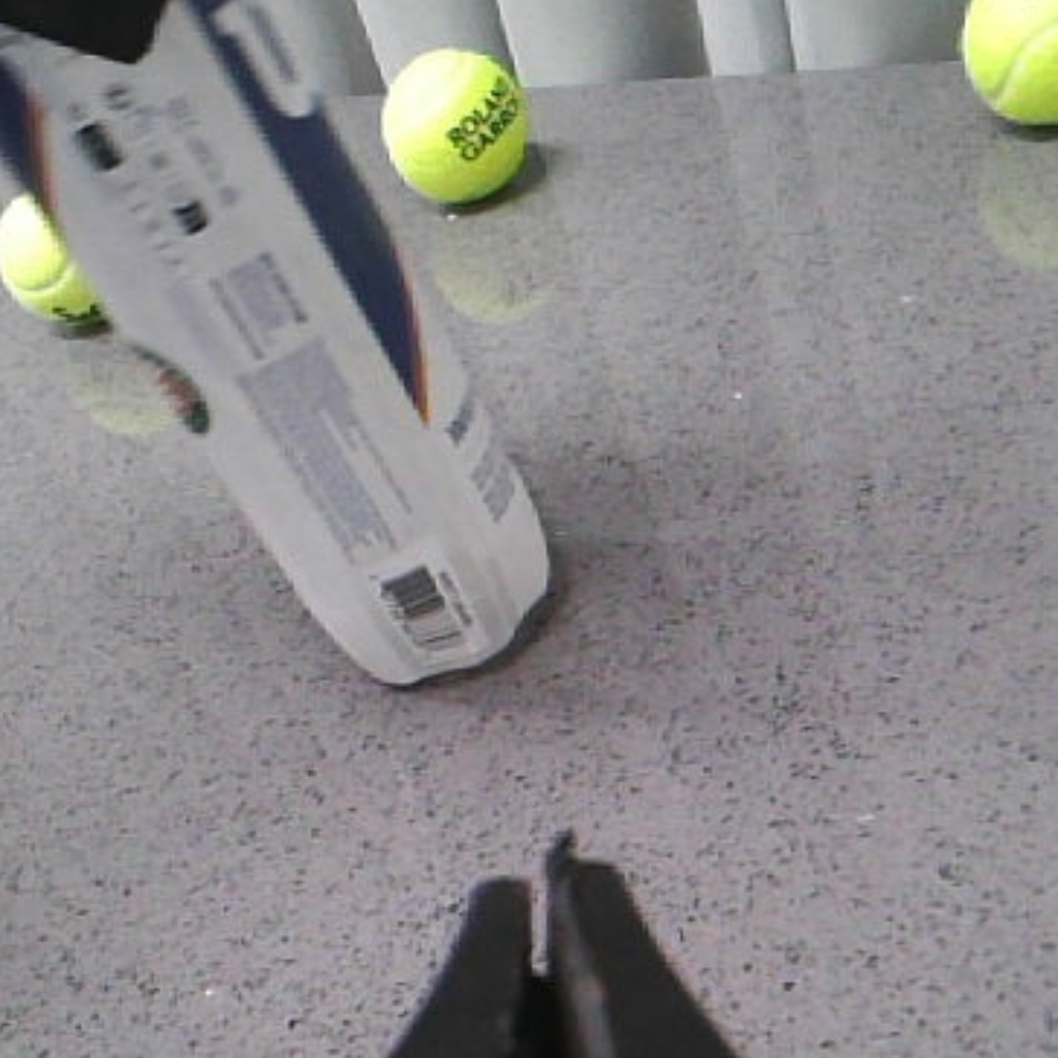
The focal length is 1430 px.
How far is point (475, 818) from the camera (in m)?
0.38
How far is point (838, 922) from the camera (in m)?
0.32
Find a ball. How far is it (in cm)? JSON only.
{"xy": [457, 103], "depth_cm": 64.0}
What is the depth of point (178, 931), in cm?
37.7
